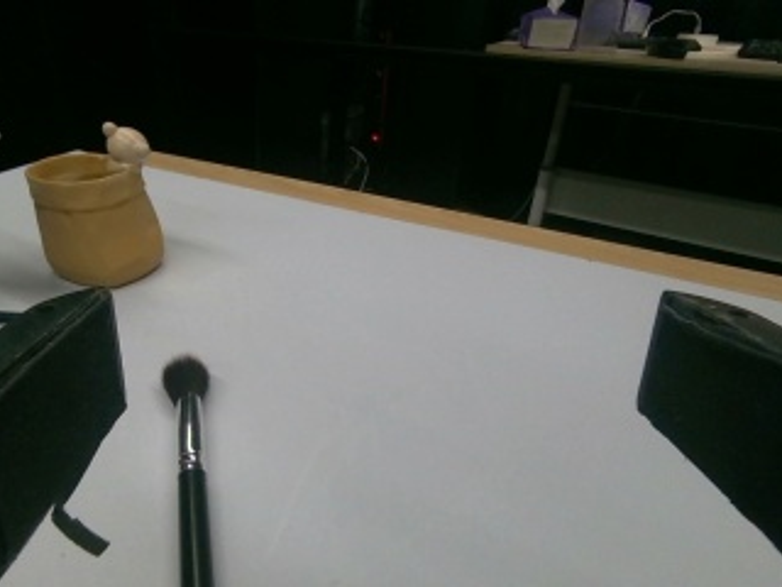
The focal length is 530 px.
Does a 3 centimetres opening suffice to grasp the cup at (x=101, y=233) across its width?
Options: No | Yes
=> No
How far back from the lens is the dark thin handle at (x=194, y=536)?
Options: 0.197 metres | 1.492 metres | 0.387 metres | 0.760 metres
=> 0.197 metres
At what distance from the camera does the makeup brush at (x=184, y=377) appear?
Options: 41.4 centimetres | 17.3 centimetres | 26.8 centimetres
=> 26.8 centimetres
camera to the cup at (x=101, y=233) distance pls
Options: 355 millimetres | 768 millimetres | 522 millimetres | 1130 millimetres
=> 355 millimetres
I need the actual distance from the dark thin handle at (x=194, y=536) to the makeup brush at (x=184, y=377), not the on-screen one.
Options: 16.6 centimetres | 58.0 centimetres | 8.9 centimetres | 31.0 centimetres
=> 8.9 centimetres
